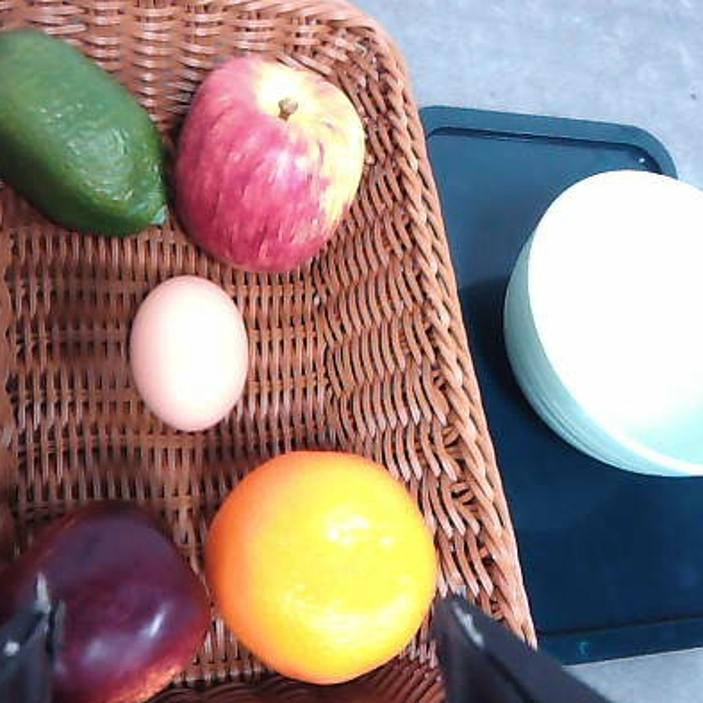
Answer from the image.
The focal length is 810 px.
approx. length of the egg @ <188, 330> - 2in.
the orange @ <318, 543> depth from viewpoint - 10in.
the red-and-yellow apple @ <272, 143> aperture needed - 3in.
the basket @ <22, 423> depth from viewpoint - 12in.
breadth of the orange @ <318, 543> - 3in.
